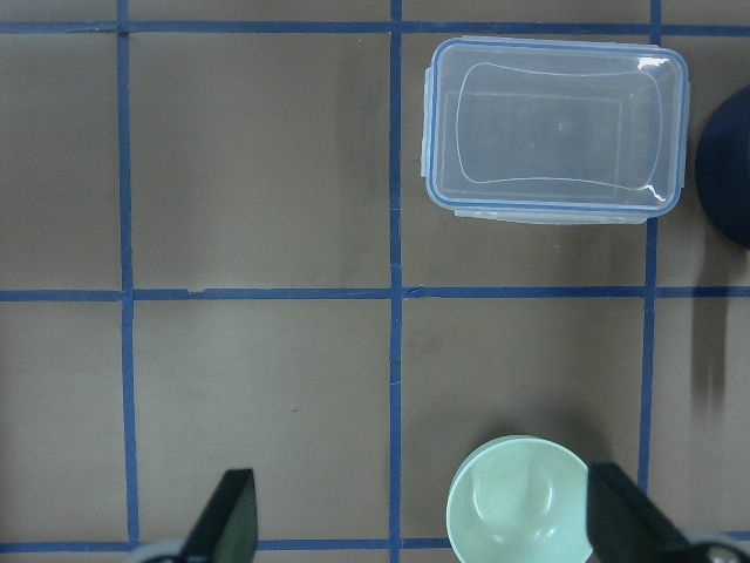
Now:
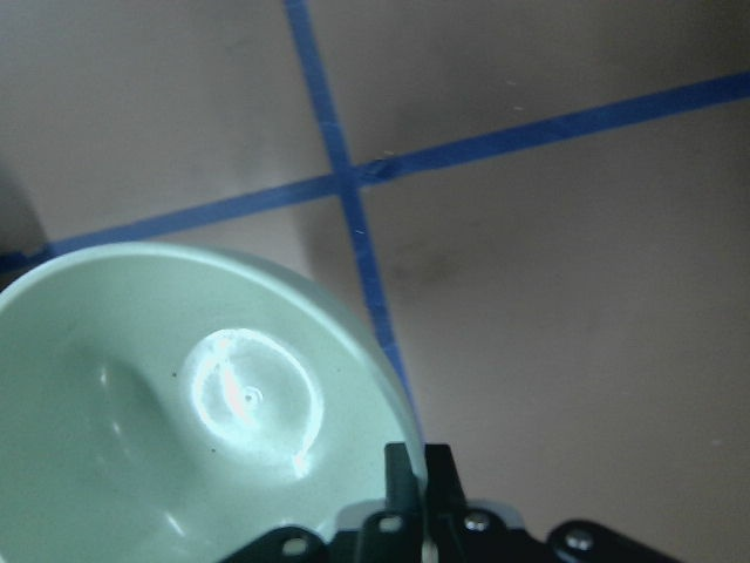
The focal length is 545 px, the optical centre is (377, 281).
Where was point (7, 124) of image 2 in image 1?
[173, 195]
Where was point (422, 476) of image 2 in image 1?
on the gripper
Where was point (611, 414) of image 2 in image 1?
[464, 429]
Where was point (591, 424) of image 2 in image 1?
[453, 432]
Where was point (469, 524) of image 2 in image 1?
on the gripper
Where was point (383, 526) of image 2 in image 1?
on the gripper
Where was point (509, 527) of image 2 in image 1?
on the gripper
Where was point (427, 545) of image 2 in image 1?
on the gripper
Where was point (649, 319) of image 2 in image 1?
[490, 381]
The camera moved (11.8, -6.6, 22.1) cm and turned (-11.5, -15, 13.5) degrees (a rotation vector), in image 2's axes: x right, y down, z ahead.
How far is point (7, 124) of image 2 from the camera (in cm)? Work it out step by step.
Same point in image 1: (173, 195)
Lens distortion: small
Without the rotation = (173, 195) rotated by (11.5, 15, -13.5) degrees = (292, 121)
Disparity in x = 292 - 7 = 285 px
Pixels from centre = 292 - 377 = -85 px
Depth = (focal length · move right - pixels from centre · move ahead) / disparity = (545 · 11.8 - (-85) · 22.1) / 285 = (6431 - (-1878.5)) / 285 = 8309.5 / 285 = 29.2 cm
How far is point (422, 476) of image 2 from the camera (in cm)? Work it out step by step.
Same point in image 1: it moves with the camera, so can't triangulate
Depth by eye ≈ 13.6 cm
